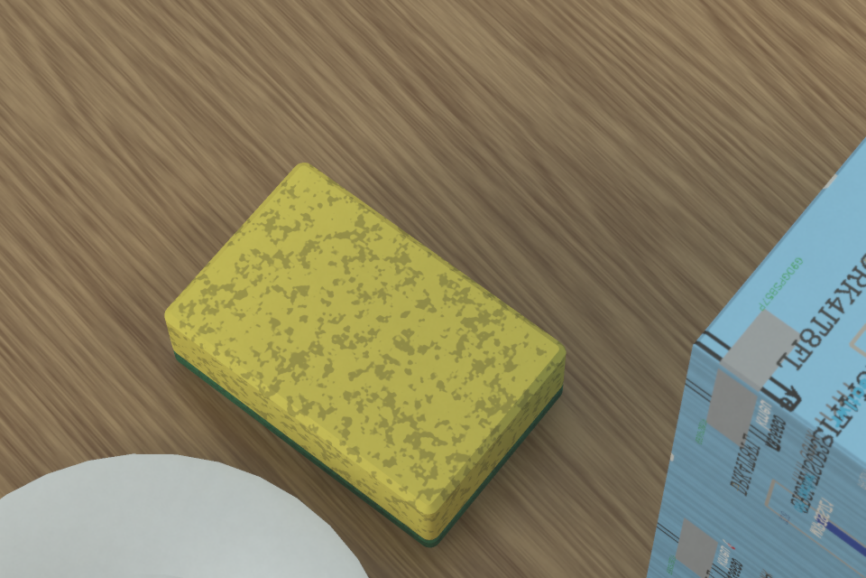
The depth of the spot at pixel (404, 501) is 28.5 inches.
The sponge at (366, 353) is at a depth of 29.1 inches.
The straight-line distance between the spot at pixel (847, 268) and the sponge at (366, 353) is 8.3 inches.
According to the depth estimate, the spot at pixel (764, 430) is 22.1 inches from the camera.
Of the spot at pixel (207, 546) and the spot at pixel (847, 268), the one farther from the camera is the spot at pixel (207, 546).
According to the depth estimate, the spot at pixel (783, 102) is 31.7 inches from the camera.
